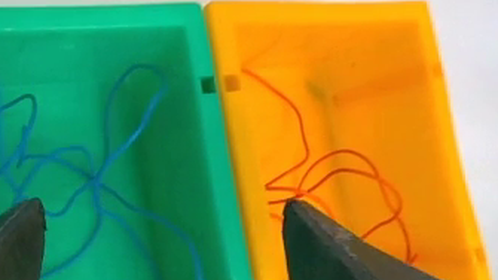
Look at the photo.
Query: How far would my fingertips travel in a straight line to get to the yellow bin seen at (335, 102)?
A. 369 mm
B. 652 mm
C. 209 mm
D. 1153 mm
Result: C
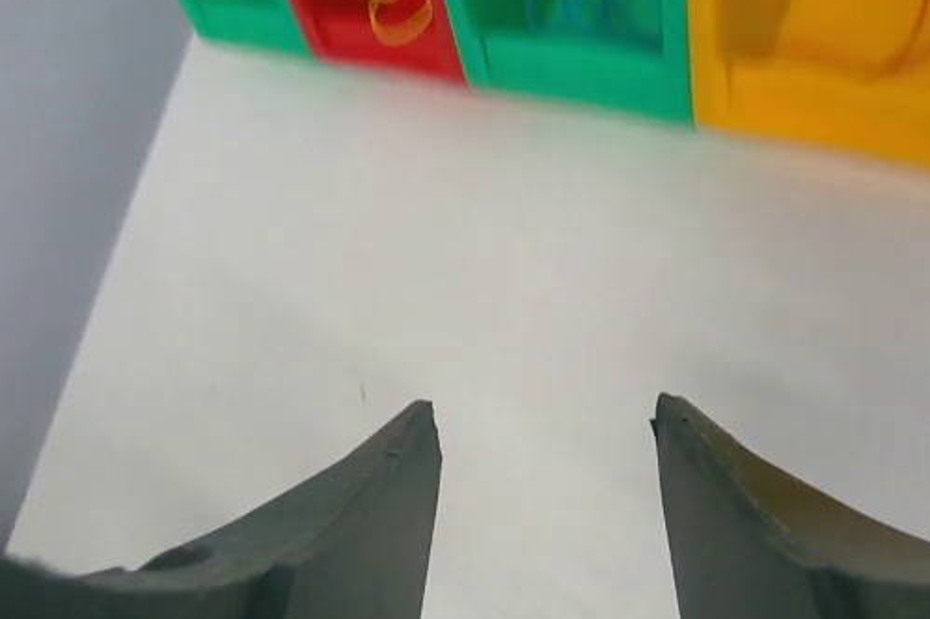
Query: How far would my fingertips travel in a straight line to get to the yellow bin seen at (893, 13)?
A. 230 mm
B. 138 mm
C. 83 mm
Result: A
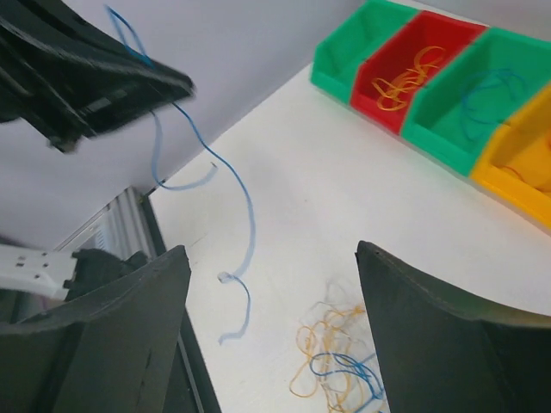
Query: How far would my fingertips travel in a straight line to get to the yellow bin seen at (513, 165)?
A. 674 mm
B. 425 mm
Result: B
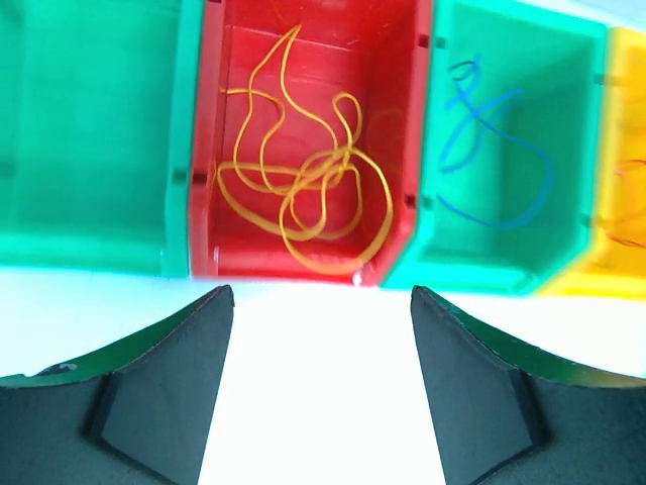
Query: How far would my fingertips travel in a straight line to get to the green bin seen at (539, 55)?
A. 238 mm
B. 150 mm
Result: A
